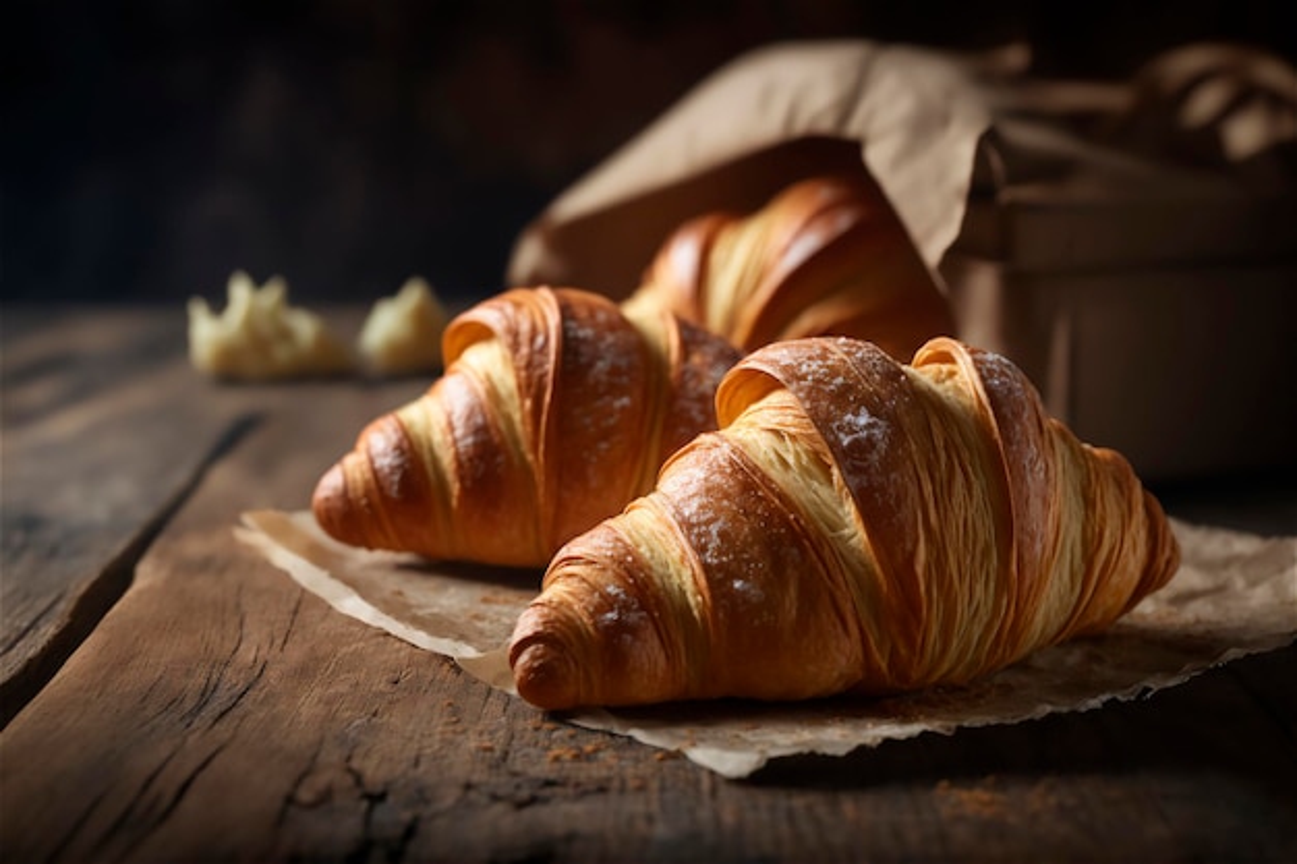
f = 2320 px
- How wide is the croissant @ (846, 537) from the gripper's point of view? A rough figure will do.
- 8 centimeters.
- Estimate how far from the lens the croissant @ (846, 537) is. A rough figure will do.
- 50 centimeters.
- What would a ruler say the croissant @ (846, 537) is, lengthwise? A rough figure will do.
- 14 centimeters.
